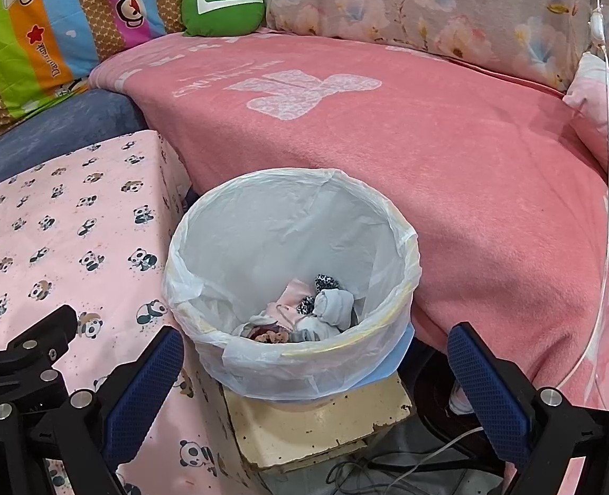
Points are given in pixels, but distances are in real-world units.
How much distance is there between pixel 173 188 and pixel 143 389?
0.53m

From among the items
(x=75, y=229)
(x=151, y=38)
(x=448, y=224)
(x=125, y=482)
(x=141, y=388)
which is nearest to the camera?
(x=141, y=388)

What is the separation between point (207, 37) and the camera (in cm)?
101.5

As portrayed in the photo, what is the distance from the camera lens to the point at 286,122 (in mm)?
439

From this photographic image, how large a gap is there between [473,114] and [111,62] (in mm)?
1142

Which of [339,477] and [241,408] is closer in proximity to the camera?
[241,408]

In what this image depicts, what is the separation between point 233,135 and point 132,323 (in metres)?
0.33

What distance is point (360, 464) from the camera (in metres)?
0.75

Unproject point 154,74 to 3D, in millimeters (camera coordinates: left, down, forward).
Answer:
(391, -443, 696)

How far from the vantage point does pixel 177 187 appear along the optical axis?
2.083 feet

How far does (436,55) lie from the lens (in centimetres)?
80.0

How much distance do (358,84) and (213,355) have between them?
537mm

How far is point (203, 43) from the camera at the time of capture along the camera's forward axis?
0.92 meters

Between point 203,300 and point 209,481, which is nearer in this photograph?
point 209,481

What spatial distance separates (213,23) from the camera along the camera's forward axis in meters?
1.02

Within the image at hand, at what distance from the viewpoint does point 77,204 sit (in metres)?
0.39

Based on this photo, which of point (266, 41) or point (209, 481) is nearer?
point (209, 481)

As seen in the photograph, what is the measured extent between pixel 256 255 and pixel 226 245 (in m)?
0.06

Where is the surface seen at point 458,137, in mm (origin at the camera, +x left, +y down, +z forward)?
(-218, -157, 413)

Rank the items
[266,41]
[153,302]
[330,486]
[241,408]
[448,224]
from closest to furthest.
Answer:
[153,302]
[448,224]
[241,408]
[330,486]
[266,41]

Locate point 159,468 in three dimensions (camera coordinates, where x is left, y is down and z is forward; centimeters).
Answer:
(10.1, 15.3, 17.3)

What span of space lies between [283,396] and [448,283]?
0.678 feet

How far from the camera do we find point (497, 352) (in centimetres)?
29.3
